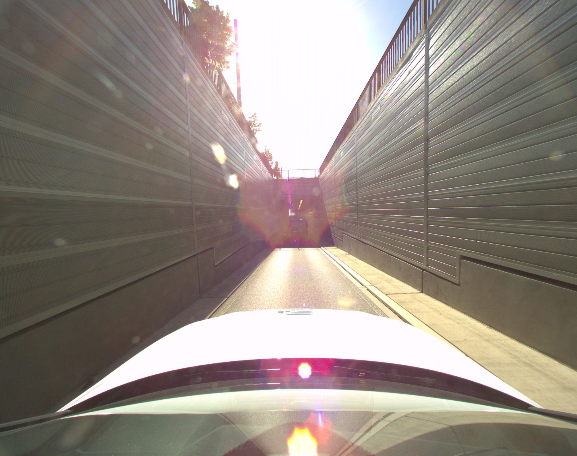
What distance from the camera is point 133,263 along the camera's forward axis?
2.82 metres

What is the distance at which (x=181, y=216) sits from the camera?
4.00 meters

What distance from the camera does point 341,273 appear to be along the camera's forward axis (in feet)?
22.8

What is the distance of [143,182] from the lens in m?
3.04

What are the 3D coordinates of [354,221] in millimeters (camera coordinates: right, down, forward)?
(2868, -225, 10083)

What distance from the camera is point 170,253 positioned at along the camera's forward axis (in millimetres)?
3640

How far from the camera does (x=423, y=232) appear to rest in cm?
463

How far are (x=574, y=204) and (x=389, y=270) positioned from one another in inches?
180

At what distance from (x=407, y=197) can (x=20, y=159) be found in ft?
19.7

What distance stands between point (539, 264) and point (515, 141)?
1.47 m

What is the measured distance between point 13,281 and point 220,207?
15.3 ft

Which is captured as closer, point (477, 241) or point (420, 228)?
point (477, 241)

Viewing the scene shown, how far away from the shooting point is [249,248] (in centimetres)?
981

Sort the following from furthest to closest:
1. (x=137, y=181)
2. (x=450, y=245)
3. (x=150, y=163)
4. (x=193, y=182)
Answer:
(x=193, y=182)
(x=450, y=245)
(x=150, y=163)
(x=137, y=181)

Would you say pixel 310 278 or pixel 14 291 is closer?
pixel 14 291

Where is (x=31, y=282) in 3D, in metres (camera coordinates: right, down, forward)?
(-2.09, 0.44, 1.72)

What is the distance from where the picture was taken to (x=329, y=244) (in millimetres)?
16094

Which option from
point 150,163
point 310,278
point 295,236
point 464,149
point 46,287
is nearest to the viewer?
point 46,287

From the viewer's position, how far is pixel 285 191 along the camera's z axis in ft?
80.0

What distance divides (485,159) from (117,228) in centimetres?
494

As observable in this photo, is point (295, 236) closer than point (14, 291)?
No

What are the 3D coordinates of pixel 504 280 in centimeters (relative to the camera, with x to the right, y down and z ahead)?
(279, 70, 284)

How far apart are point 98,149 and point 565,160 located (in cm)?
488
